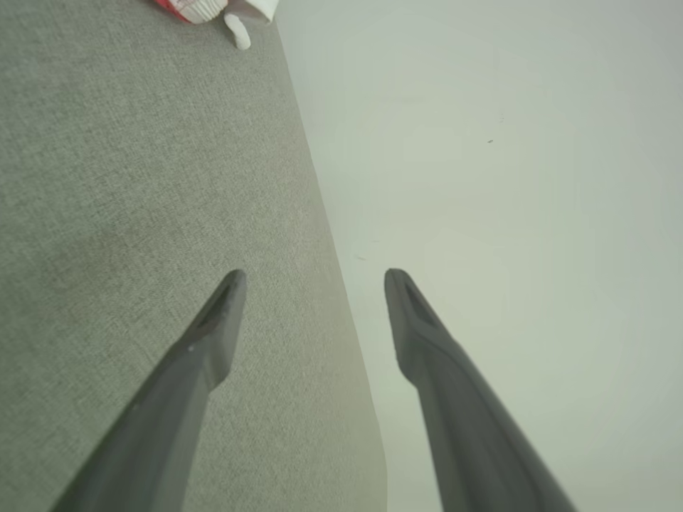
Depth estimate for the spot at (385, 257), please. That's 68.4 centimetres.
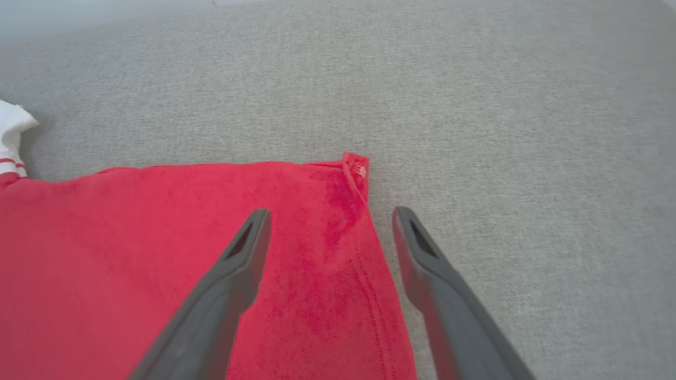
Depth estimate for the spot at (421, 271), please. That's 8.3 centimetres.
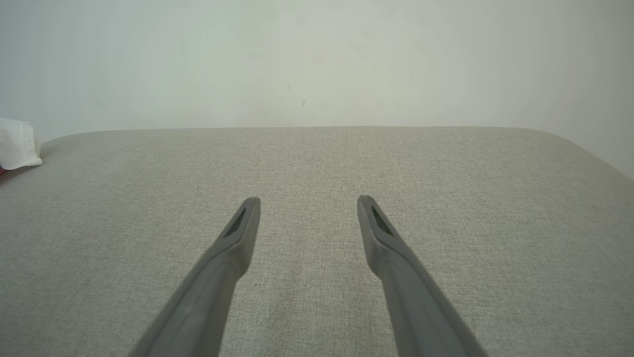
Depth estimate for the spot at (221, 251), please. That's 8.0 centimetres.
